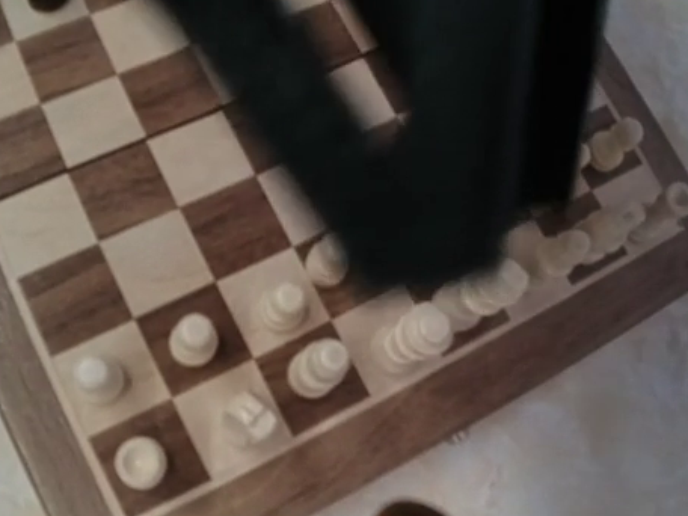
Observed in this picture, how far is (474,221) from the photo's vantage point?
0.071 meters

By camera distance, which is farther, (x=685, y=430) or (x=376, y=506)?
(x=685, y=430)

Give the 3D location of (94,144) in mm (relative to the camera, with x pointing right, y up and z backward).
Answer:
(-90, 41, -268)

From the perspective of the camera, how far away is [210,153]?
0.906 feet

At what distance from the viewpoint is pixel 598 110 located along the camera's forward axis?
319 millimetres

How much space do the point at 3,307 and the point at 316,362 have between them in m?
0.109

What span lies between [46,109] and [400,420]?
0.170m

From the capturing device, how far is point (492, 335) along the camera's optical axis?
28.1 cm

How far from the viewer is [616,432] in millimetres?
307

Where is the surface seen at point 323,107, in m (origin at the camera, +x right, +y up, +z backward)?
(-0.002, 0.015, -0.074)

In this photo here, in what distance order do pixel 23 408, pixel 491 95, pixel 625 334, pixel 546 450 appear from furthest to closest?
pixel 625 334 → pixel 546 450 → pixel 23 408 → pixel 491 95

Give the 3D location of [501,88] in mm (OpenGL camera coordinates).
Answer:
(14, 15, -65)

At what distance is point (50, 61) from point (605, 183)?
22.6 centimetres

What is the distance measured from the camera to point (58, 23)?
0.278 m

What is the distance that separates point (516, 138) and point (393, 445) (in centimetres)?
20.8

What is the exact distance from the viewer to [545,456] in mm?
298

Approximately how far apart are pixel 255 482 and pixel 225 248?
0.081 metres

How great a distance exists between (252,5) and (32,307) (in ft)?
0.669

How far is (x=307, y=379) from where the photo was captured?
237 mm

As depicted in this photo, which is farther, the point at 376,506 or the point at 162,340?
the point at 376,506

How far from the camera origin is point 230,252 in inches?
10.55

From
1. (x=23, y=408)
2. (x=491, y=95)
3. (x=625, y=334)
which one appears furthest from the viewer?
(x=625, y=334)
